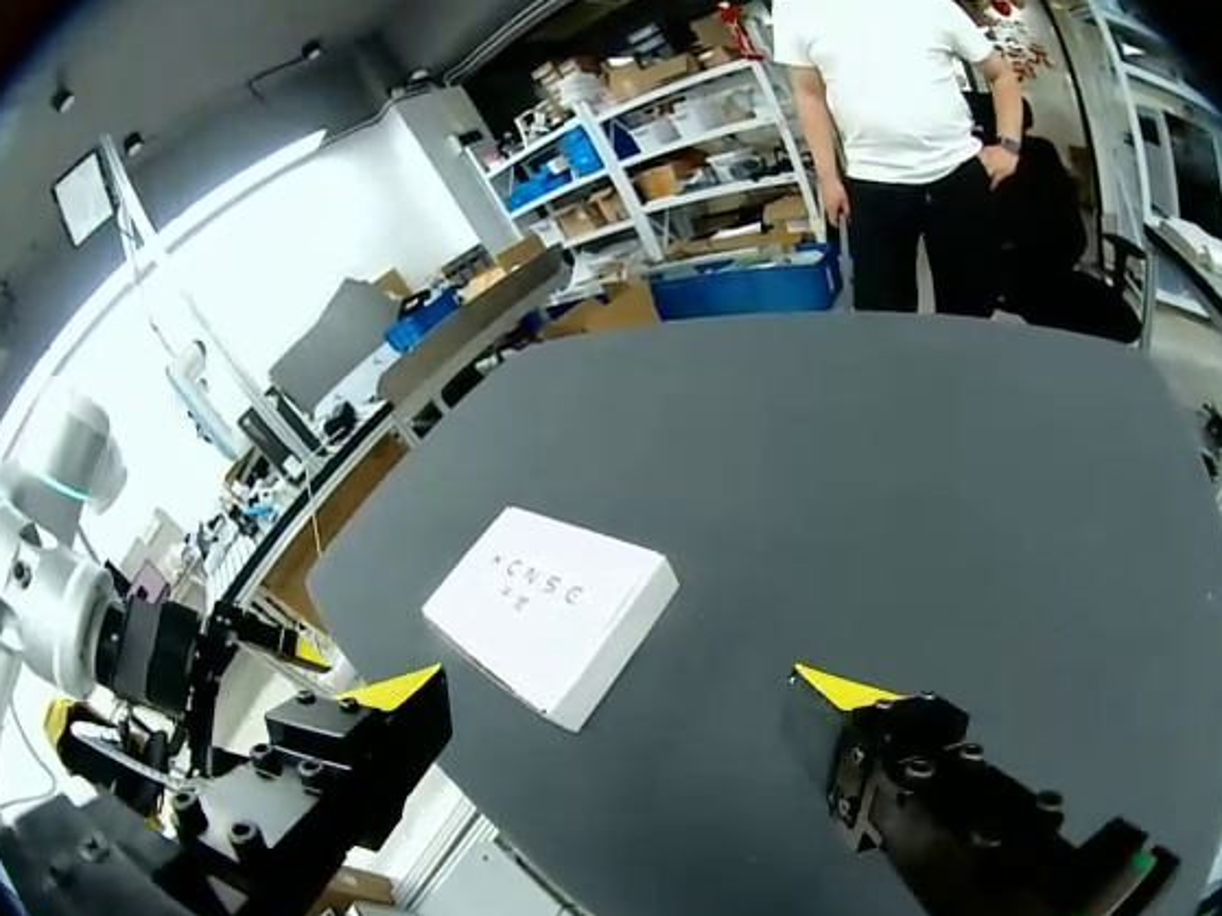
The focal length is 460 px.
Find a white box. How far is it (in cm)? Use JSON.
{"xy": [551, 604], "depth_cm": 33.3}
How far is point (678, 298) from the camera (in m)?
2.53
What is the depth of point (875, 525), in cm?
31.0
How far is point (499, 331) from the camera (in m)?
2.22
